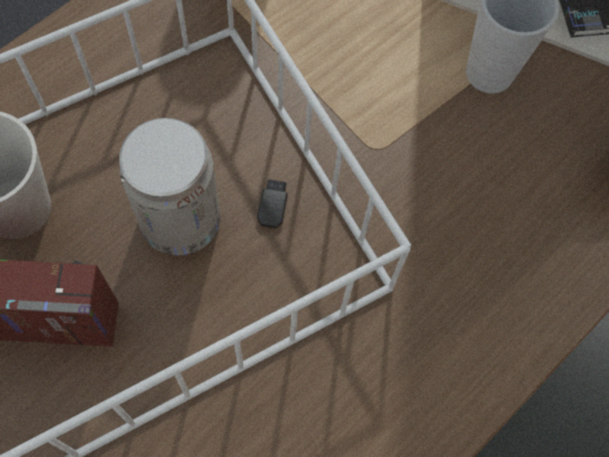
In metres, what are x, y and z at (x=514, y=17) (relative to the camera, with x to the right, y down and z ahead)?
(0.191, -0.192, 0.751)

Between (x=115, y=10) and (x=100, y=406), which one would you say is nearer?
(x=100, y=406)

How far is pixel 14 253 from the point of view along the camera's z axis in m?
0.708

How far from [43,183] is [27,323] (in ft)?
0.401

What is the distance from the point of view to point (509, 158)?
0.761m

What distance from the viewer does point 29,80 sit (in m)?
0.704

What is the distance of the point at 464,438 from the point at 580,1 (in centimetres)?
44.2

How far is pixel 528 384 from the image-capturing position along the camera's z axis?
2.235 feet

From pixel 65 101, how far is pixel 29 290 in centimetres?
22.8

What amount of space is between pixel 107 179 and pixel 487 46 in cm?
35.5

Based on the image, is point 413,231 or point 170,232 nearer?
point 170,232

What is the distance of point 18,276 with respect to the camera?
1.973 feet

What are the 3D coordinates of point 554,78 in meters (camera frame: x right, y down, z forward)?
(0.241, -0.144, 0.795)

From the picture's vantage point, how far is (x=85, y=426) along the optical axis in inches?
25.81

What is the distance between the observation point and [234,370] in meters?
0.669

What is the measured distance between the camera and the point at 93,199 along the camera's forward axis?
2.395 feet

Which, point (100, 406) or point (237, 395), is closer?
point (100, 406)

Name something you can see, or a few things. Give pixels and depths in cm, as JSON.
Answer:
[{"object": "cup", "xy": [504, 45], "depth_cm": 70.3}, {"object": "jar", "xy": [170, 185], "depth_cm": 60.2}, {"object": "plug", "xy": [272, 204], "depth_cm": 72.5}]
